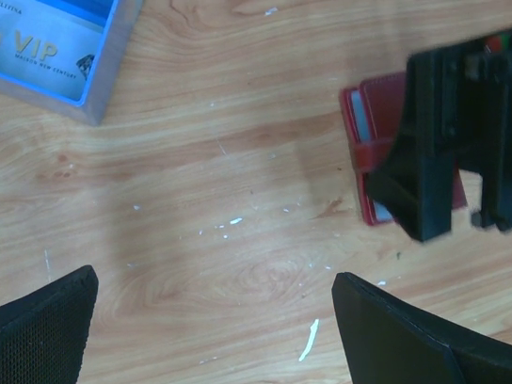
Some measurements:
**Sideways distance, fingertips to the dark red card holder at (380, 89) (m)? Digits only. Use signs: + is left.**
-0.109

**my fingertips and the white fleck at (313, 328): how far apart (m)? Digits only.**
0.182

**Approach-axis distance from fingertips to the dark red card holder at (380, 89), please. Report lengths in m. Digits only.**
0.172

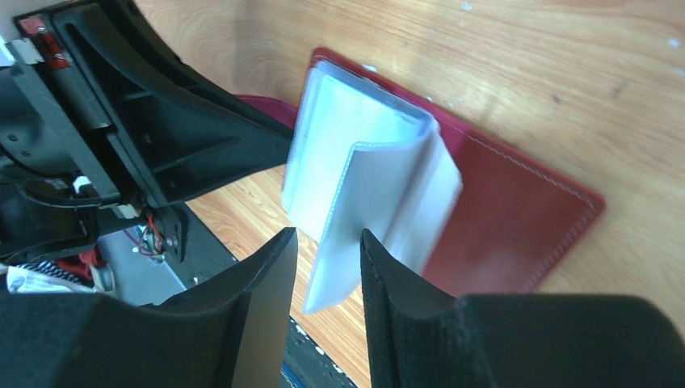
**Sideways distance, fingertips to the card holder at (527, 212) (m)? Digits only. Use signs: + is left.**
-0.085

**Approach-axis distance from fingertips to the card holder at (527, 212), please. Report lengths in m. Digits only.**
0.007

